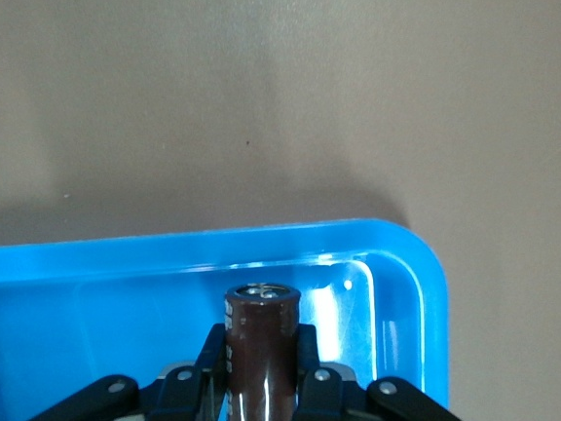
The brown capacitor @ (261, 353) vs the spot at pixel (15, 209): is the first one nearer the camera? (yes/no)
yes
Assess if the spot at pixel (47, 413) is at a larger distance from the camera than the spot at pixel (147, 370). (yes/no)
no
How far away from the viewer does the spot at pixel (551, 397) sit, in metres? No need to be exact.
0.20 m
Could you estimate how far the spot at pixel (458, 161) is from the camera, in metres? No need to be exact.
0.18 m
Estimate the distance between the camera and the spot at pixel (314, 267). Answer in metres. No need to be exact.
0.19 m
